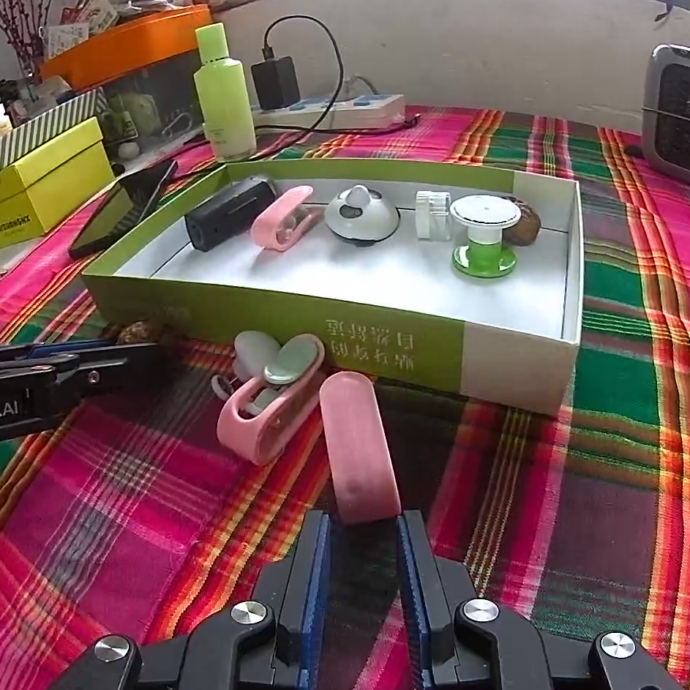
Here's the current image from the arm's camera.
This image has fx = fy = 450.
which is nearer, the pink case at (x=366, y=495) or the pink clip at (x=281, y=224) the pink case
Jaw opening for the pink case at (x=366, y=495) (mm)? 17 mm
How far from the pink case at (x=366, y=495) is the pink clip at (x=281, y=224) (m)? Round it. 0.18 m
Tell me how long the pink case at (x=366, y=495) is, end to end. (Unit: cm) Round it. 5 cm
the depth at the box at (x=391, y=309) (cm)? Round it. 14 cm
